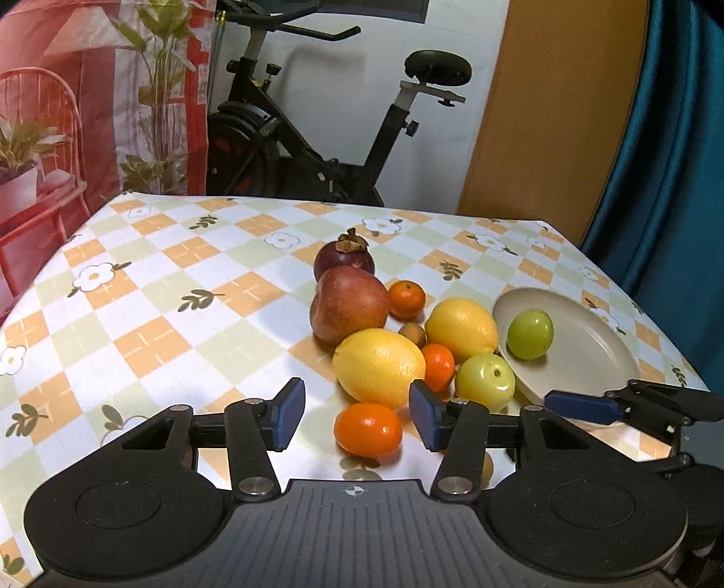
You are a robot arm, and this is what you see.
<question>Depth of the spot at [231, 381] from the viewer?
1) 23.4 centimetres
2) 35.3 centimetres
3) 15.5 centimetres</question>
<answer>1</answer>
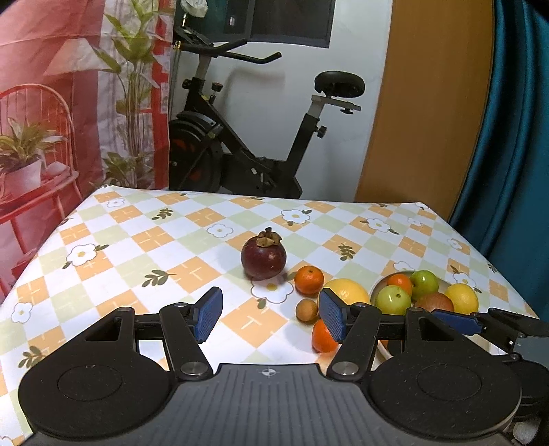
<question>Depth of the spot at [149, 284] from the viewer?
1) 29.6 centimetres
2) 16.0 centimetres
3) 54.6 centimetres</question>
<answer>1</answer>
